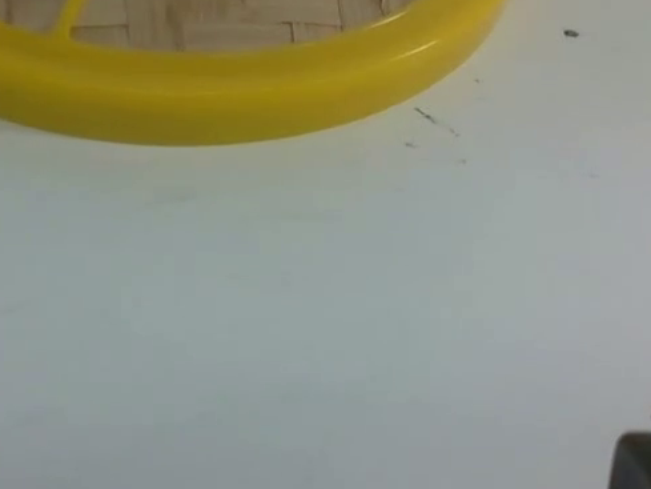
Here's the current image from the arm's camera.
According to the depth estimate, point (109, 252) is 27 cm from the camera.
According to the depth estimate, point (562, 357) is 27 cm from the camera.
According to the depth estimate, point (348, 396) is 26 cm from the camera.
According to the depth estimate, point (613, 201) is 31 cm from the camera.
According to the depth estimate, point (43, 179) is 29 cm from the camera.
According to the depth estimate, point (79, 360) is 25 cm from the camera.
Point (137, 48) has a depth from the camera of 29 cm.
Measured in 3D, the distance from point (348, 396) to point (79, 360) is 6 cm.
